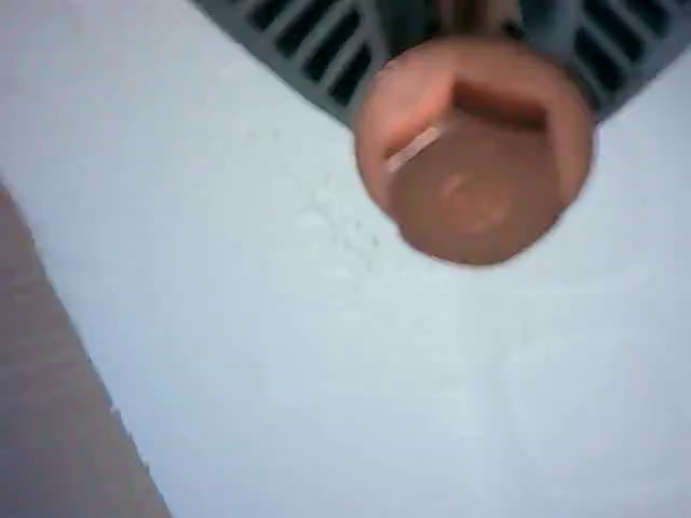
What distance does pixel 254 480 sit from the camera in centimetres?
23.8

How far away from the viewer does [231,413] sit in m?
0.24

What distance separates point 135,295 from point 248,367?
0.07 meters

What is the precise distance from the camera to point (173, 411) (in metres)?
0.24

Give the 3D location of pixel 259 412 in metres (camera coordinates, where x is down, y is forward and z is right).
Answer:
(0.080, 0.246, -0.037)

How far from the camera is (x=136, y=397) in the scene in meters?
0.23

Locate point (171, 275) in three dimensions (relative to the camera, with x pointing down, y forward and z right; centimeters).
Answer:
(1.2, 24.8, -8.2)

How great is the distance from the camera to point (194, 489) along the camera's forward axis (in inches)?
9.02

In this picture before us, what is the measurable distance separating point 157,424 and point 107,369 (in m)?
0.04

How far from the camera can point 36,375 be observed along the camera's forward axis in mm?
221

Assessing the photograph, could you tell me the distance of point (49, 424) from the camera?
0.22 m

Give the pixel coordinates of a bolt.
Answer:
[473,162]

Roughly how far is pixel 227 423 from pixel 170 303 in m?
0.07

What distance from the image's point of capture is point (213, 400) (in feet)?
0.80
